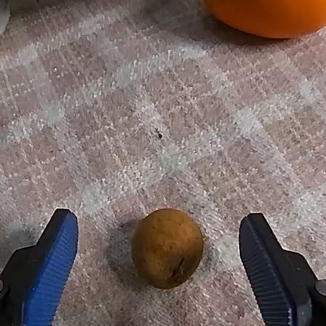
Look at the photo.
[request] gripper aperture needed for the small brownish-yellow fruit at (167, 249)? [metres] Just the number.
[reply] 0.028
